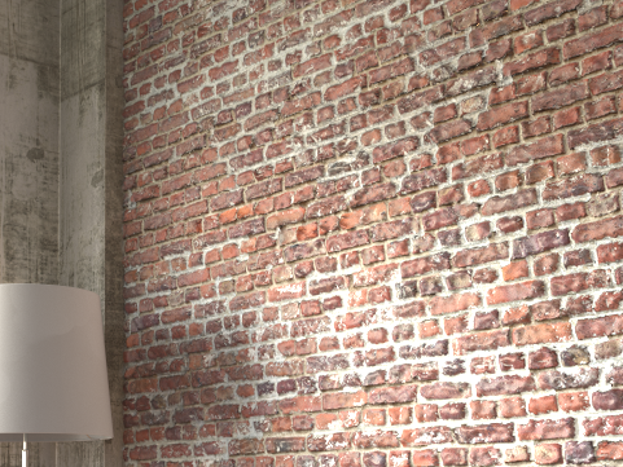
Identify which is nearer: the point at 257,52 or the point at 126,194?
the point at 257,52

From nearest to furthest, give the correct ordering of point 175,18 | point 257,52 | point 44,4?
1. point 257,52
2. point 175,18
3. point 44,4

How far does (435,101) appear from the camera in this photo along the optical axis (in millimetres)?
3989

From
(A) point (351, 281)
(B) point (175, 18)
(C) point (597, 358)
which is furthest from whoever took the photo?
(B) point (175, 18)

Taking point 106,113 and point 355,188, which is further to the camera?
point 106,113

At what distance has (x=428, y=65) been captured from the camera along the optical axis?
405 cm

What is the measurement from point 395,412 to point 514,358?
1.68 ft

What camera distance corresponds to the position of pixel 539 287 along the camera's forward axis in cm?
360

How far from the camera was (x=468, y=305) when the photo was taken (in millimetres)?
3791

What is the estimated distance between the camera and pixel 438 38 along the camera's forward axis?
403 cm

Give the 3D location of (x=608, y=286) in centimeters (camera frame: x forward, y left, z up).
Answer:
(345, -86, -16)

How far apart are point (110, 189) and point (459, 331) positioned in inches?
80.0

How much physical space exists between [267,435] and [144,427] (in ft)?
2.57

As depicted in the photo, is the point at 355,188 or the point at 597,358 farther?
the point at 355,188

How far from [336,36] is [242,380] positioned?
4.49ft

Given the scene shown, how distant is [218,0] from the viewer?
4945 millimetres

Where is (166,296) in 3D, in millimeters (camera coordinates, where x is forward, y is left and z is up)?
(4898, 623, -272)

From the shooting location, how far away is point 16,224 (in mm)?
5222

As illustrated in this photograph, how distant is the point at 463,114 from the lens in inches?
154

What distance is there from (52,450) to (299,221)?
1.72m

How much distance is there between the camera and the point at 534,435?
11.6 feet

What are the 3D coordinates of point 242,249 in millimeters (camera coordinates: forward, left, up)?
(4585, 275, -62)

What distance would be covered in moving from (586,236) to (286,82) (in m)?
1.51
